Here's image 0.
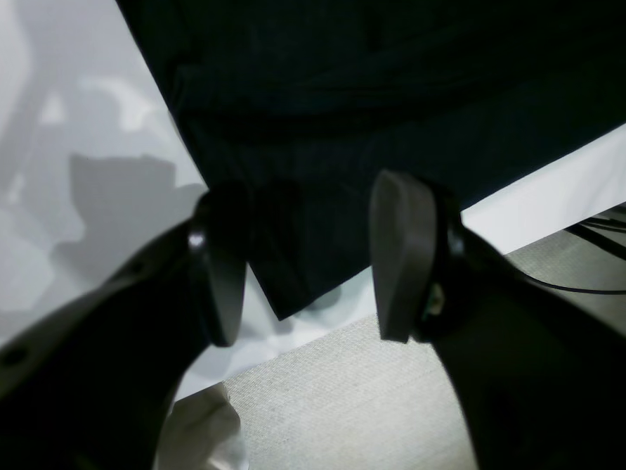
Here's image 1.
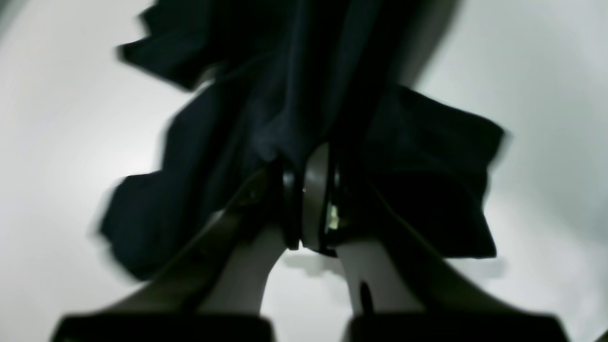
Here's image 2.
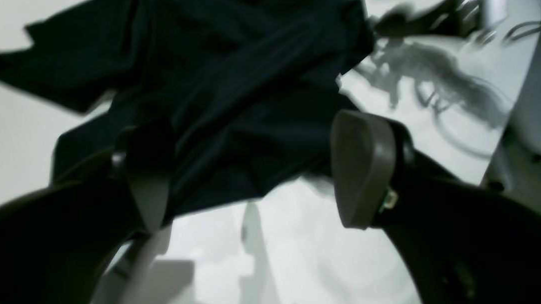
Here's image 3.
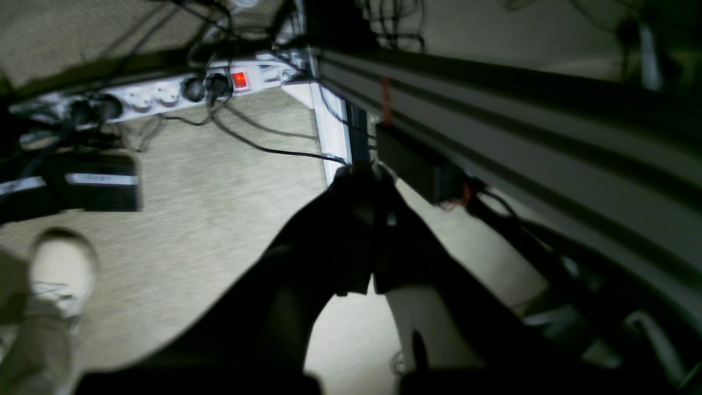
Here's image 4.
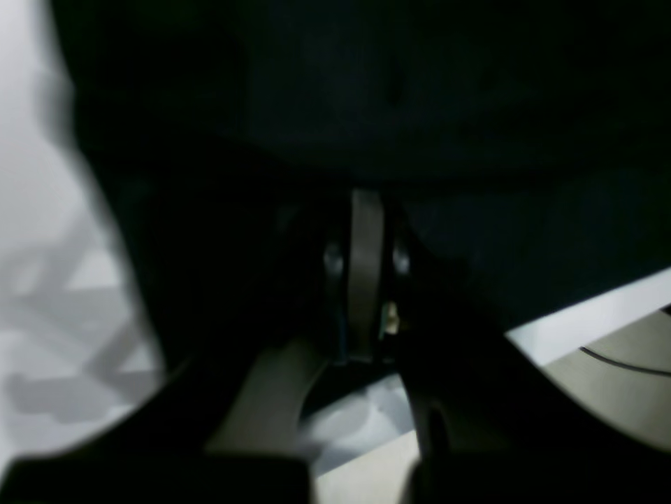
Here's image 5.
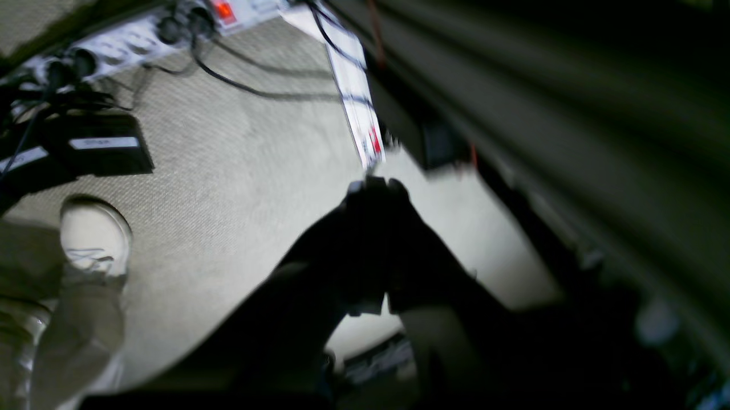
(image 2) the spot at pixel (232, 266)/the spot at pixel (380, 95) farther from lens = The spot at pixel (380, 95)
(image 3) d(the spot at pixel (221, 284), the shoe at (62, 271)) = 12.2 inches
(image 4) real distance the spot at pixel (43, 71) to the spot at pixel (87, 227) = 2.0 inches
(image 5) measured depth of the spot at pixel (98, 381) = 22.8 inches
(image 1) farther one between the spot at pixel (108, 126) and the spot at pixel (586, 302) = The spot at pixel (108, 126)
